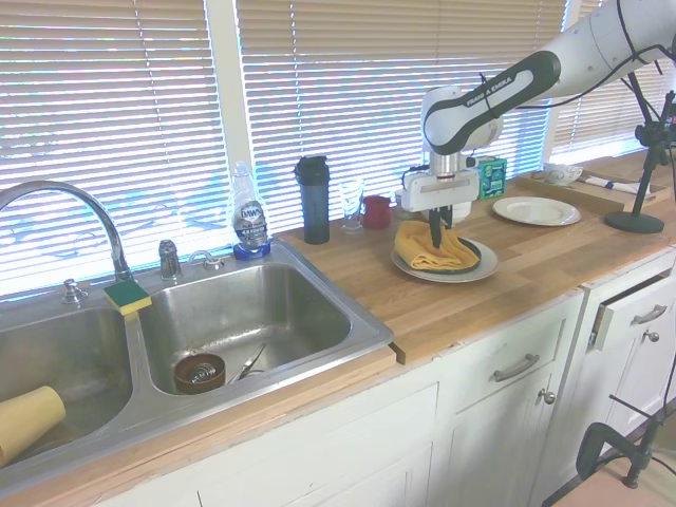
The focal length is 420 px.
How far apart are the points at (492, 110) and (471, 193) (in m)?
0.30
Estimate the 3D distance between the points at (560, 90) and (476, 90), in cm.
12.8
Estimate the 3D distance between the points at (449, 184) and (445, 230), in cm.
10.9
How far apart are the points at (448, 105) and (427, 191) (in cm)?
21.3
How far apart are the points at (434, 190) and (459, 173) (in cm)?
7.1
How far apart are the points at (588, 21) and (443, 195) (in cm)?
41.1
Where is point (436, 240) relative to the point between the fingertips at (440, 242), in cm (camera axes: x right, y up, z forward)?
-1.2, 0.5, -0.6
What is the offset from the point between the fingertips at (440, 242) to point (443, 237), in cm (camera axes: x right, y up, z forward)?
0.3, 1.2, -0.7
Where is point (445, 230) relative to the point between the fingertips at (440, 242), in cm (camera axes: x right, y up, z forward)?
0.6, 2.7, -1.8
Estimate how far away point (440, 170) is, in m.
0.90
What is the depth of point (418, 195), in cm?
91.3
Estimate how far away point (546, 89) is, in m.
0.65
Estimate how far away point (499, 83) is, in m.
0.68
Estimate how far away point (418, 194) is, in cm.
91.2
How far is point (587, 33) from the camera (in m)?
0.61
